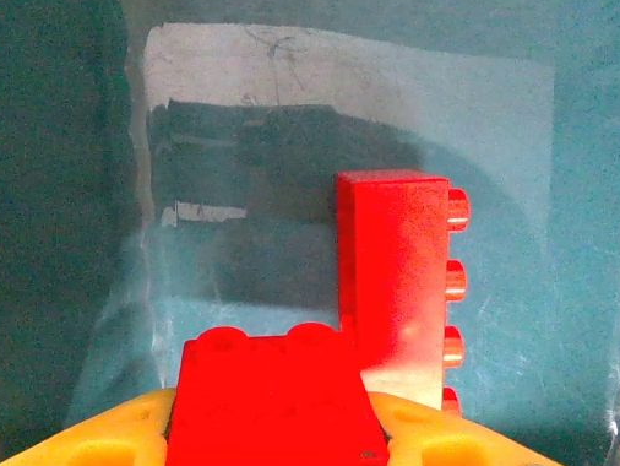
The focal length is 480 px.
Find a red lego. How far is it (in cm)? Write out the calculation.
Position in the image: (277, 448)
Edge pixels: (170, 430), (381, 430)
Apparent size = 381 - 170 = 211 px
Physical size ≈ 3.1 cm
Distance = focal length * physical size / apparent size = 480 * 3.1 / 211 = 7.1 cm
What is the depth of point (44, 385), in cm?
8.9
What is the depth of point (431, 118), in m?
0.123
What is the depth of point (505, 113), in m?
0.121
